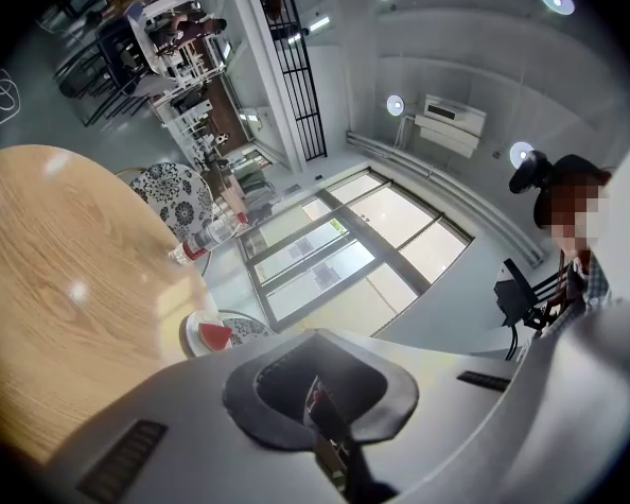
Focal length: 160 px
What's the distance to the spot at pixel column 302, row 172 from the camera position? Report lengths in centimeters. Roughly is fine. 413 cm.
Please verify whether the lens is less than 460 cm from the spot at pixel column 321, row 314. Yes.
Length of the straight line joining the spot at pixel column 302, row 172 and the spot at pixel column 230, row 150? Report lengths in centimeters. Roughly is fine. 310 cm.
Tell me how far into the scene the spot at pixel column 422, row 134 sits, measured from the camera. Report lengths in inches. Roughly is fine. 113 in.
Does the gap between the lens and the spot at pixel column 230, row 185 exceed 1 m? Yes.
